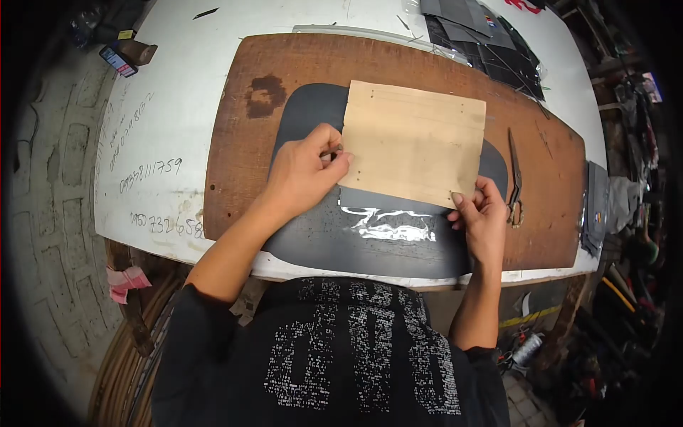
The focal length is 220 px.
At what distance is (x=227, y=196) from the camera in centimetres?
32.0

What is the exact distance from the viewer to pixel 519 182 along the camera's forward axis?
0.32 m

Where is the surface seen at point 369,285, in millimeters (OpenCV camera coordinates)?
(38, 105, 327)

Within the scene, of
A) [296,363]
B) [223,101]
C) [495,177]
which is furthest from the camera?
[495,177]

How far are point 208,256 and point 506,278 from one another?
562 mm

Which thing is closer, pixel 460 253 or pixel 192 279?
pixel 192 279

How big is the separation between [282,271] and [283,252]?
51 millimetres

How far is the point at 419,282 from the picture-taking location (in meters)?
0.37

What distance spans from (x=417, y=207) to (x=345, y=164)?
0.14 m

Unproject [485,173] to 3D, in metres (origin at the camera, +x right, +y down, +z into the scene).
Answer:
(0.270, -0.086, 0.353)

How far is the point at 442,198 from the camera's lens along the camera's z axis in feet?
1.01

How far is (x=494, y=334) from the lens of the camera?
0.28 meters

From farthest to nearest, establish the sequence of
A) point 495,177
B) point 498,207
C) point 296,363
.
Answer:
point 495,177, point 498,207, point 296,363

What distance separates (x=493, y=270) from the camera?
24.9cm

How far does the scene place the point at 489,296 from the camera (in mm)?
265

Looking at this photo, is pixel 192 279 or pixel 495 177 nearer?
pixel 192 279

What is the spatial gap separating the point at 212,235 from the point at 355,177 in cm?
25.8

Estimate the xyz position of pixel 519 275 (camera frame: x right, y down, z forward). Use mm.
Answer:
(391, 129, 364)

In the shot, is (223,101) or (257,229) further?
(223,101)

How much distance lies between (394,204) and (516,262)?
31.1 cm

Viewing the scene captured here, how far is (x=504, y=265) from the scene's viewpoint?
1.149ft

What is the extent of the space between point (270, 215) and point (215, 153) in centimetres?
17.3

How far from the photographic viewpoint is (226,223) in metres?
0.33
